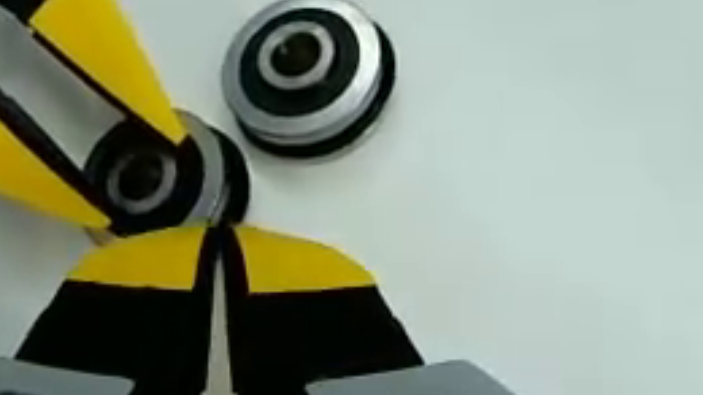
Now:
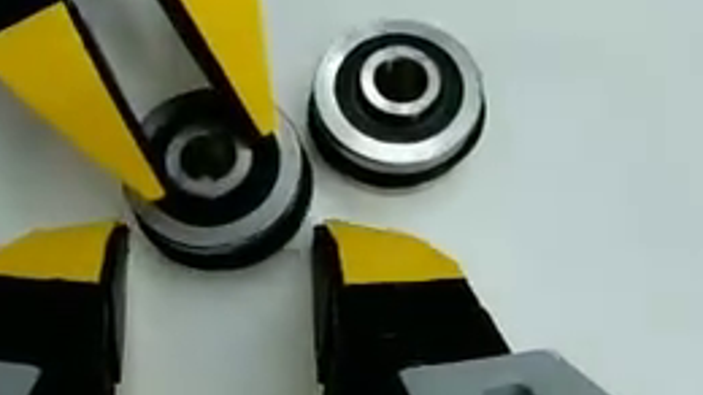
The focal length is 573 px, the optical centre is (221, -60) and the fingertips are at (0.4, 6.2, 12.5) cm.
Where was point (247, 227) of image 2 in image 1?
[190, 227]
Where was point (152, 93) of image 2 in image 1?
[88, 138]
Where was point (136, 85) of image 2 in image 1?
[72, 135]
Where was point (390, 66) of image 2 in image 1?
[283, 46]
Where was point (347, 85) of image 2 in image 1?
[250, 75]
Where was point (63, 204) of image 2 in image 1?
[57, 259]
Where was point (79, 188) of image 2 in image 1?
[60, 239]
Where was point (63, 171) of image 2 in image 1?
[44, 230]
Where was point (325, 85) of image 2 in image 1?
[233, 81]
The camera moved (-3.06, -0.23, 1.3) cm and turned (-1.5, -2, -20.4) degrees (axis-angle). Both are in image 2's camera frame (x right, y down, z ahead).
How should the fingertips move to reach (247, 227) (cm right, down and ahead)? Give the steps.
Same point in image 1: (190, 227)
Lens distortion: too large to triangulate
Depth ~ 11.3 cm
Right of the camera ~ 0.6 cm
Down from the camera ~ 6.2 cm
From the fingertips = (right, down, depth) - fingertips = (0.6, 6.2, 11.3) - (0.4, 6.2, 12.5) = (0.2, 0.0, -1.2) cm
Would closing now pinch that exact spot? yes
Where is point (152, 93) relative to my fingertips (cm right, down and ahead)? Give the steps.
Same point in image 1: (88, 138)
Lens distortion: too large to triangulate
Depth ~ 16.0 cm
Right of the camera = (x - centre x) * depth / focal length = (152 - 221) * 16.0 / 573 = -1.9 cm
Down from the camera = (y - centre y) * depth / focal length = (93 - (-60)) * 16.0 / 573 = 4.3 cm
From the fingertips = (right, down, depth) - fingertips = (-1.9, 4.3, 16.0) - (0.4, 6.2, 12.5) = (-2.3, -1.9, 3.5) cm
Would closing now pinch that exact spot? no
